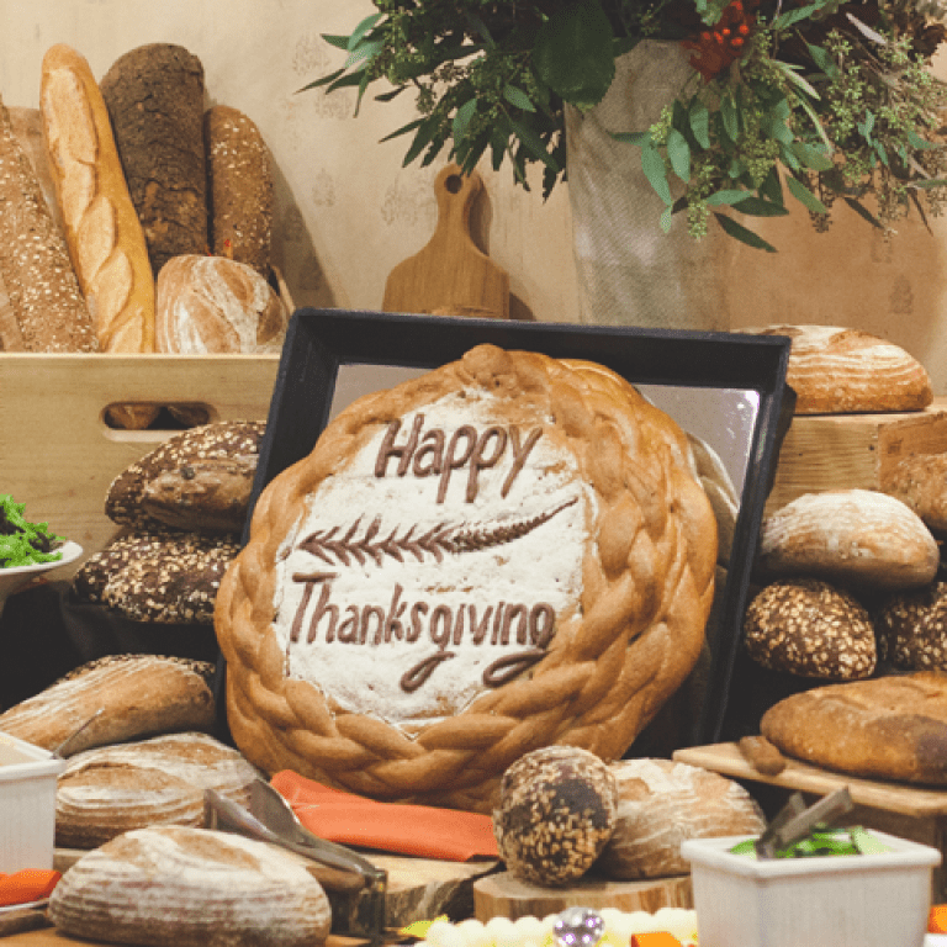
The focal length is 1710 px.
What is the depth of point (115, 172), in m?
2.118
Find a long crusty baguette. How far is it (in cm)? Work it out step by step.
Location: (96, 204)
Edge pixels: (57, 46), (133, 352)
Apparent span = √((133 − 57)² + (352 − 46)²) = 315 px
Physical span ≈ 38.1 cm
Distance = focal length × physical span / apparent span = 1710 × 38.1 / 315 = 206.8 cm
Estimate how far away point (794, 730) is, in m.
1.242
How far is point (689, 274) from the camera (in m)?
1.661
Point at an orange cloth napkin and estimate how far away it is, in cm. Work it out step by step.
Location: (386, 821)
Edge pixels: (273, 784), (497, 851)
Apparent span = √((497 − 273)² + (851 − 784)²) = 234 px
Physical span ≈ 17.5 cm
Distance = focal length × physical span / apparent span = 1710 × 17.5 / 234 = 127.9 cm
